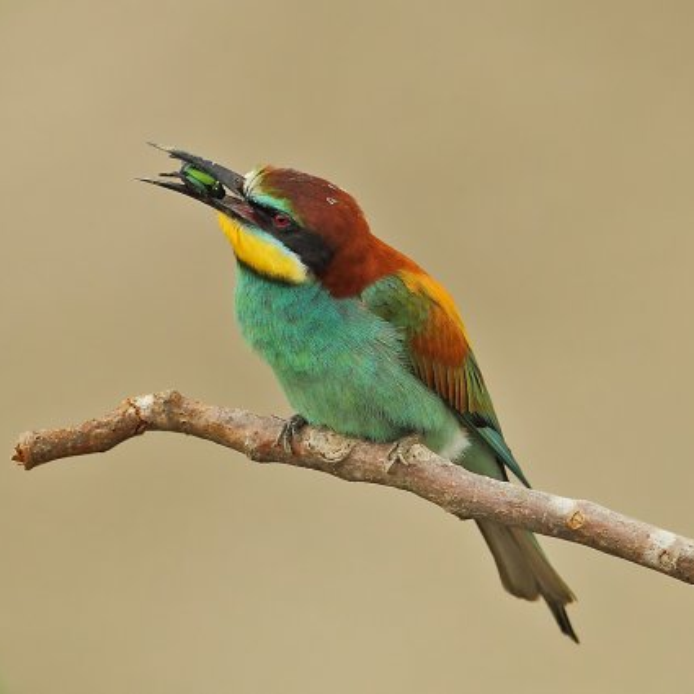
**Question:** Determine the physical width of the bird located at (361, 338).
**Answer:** About 7.7 cm

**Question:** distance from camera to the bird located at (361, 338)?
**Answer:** About 63.7 cm

